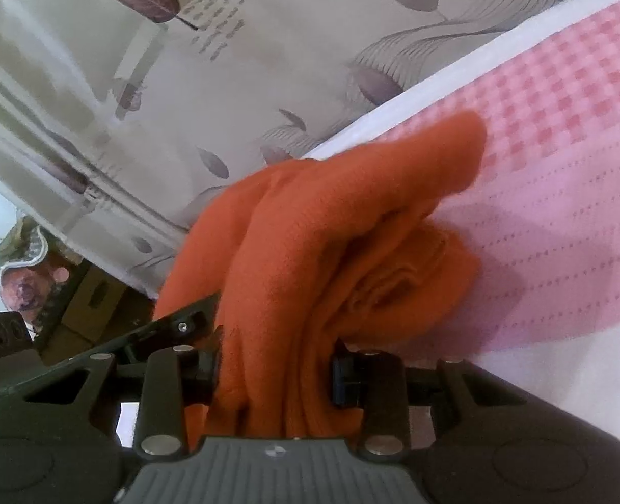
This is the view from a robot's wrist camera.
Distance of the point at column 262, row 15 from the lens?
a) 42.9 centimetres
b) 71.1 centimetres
a) 42.9 centimetres
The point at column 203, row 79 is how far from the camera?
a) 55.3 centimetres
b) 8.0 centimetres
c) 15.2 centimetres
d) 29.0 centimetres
a) 55.3 centimetres
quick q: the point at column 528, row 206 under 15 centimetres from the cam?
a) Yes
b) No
b) No
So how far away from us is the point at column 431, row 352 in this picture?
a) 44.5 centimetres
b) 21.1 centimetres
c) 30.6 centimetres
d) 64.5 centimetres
b) 21.1 centimetres
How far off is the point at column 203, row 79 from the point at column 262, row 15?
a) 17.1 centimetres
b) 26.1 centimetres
a) 17.1 centimetres
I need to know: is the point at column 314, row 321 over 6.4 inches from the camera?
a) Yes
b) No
b) No
